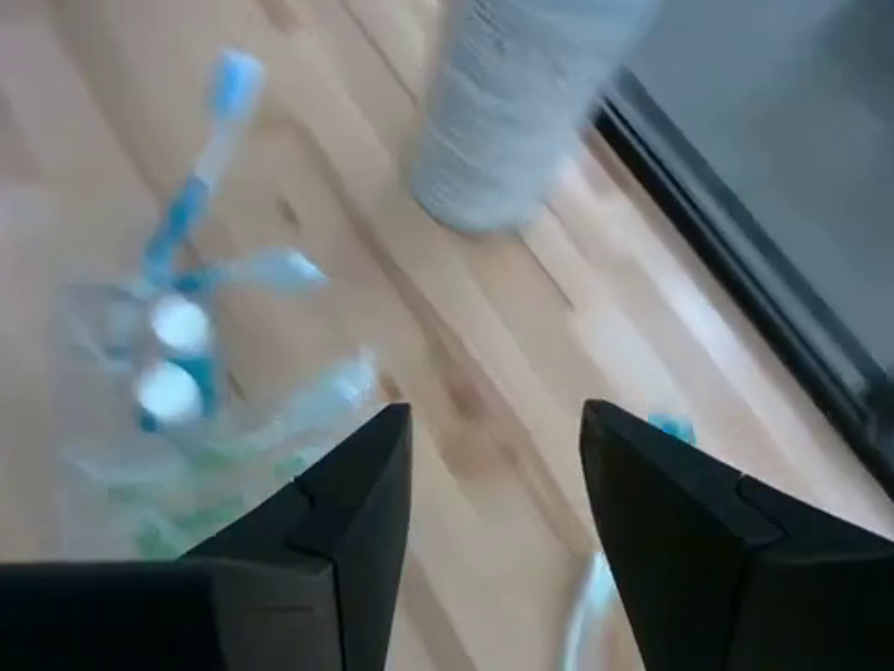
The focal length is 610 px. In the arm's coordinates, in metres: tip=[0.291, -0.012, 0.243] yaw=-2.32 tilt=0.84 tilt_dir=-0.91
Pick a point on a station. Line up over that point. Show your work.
Station: at (166, 401)
Spot straight below the gripper: (389, 570)
Error right in the picture ≈ -0.105 m
Error up in the picture ≈ 0.055 m
Picture right, in the arm's axes = (cos(yaw), sin(yaw)) = (cos(-2.32), sin(-2.32)) = (-0.681, -0.732)
Picture up, in the arm's axes = (-sin(yaw), cos(yaw)) = (0.732, -0.681)
Move = error right × picture right + error up × picture up = -0.105 × (-0.681, -0.732) + 0.055 × (0.732, -0.681) = (0.112, 0.039) m
Goal = tip + move = (0.291, -0.012) + (0.112, 0.039) = (0.403, 0.027) m
Distance to move = √(0.112² + 0.039²) = 0.119 m
Lined up before the move (within 0.02 m)? 0.119 ≥ 0.02, so no
